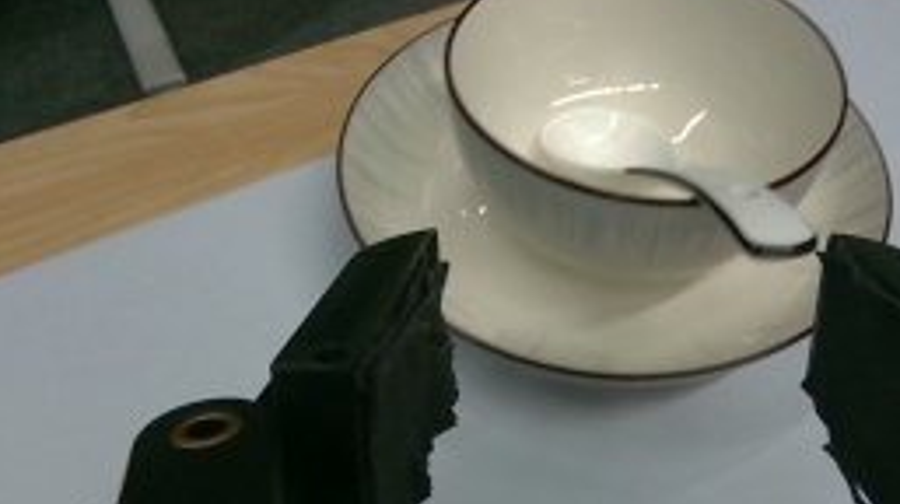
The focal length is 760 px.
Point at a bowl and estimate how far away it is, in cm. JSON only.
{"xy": [639, 40], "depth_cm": 26.1}
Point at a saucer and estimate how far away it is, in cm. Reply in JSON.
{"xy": [579, 323], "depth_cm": 23.6}
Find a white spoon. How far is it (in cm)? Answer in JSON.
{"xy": [607, 141], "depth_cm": 25.9}
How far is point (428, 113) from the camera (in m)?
0.276
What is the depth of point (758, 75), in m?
0.245
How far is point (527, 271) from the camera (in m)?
0.249
